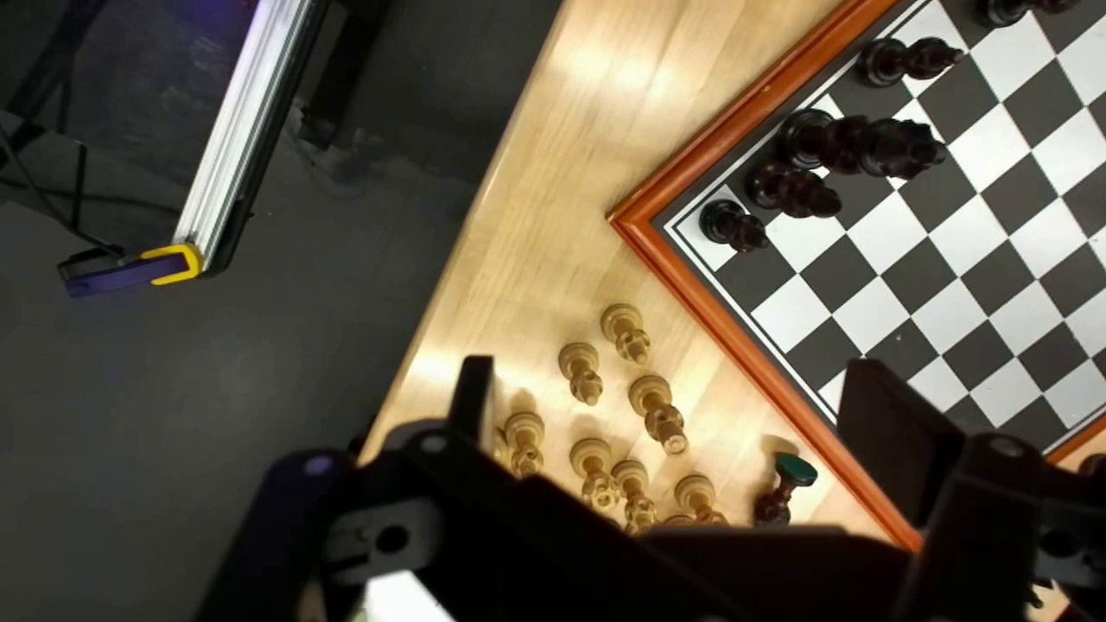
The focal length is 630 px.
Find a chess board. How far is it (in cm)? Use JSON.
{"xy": [943, 283], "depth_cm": 42.3}
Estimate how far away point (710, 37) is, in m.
0.39
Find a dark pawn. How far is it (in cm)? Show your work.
Location: (789, 191)
Endpoints: (788, 215), (802, 170)
Apparent span = √((802 - 788)² + (215 - 170)²) = 47 px
True span ≈ 2.5 cm
Distance = focal length × true span / apparent span = 630 × 2.5 / 47 = 33.5 cm
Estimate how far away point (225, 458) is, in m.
1.60
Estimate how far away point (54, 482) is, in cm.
158.6
